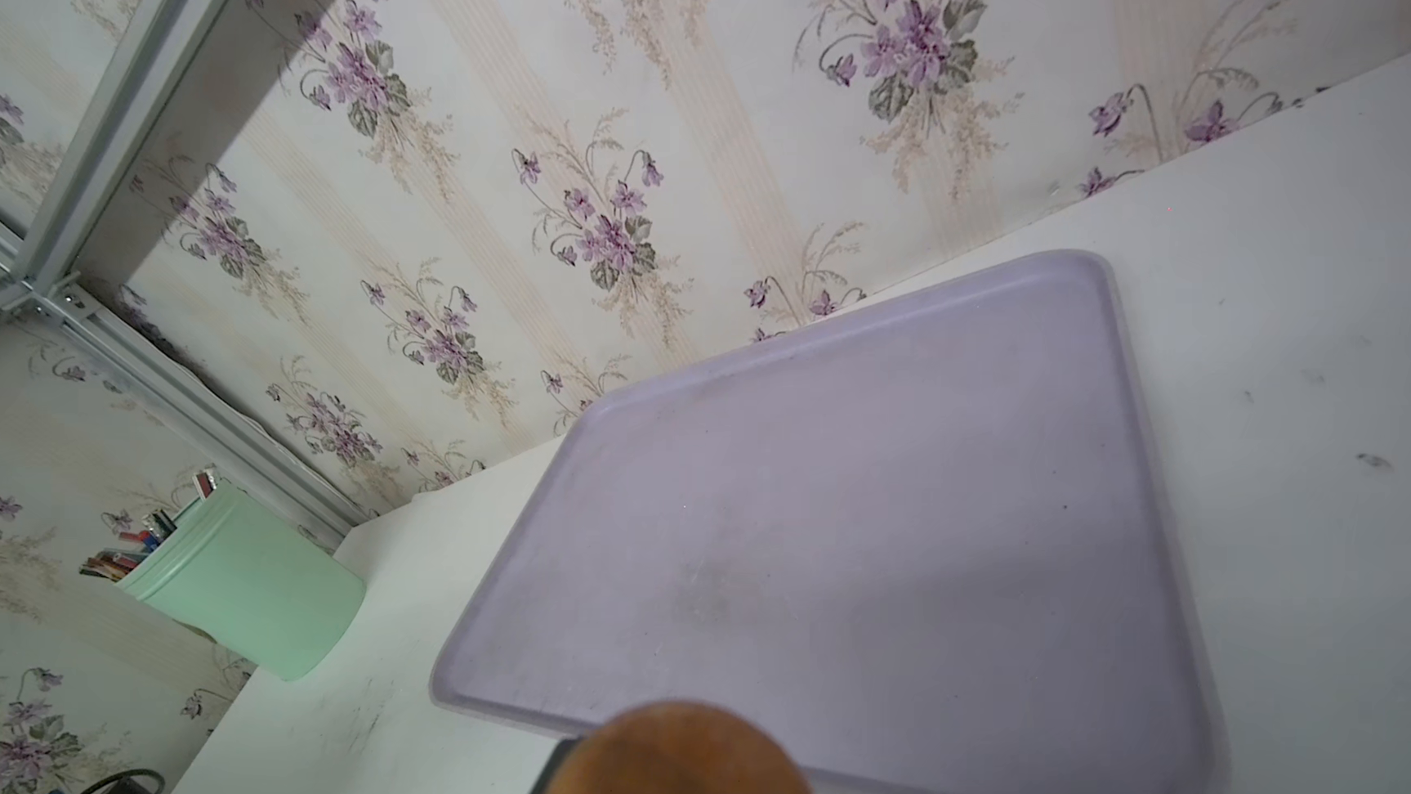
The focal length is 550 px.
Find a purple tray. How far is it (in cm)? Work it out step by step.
Position in the image: (841, 532)
Edges: (465, 712), (1167, 537)
Size in the image = √((1167 − 465)² + (712 − 537)²) = 723 px
Real size ≈ 34.4 cm
Depth = focal length × real size / size in the image = 550 × 34.4 / 723 = 26.2 cm
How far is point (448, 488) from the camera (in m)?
0.613
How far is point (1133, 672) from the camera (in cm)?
16.8
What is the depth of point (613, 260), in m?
0.453
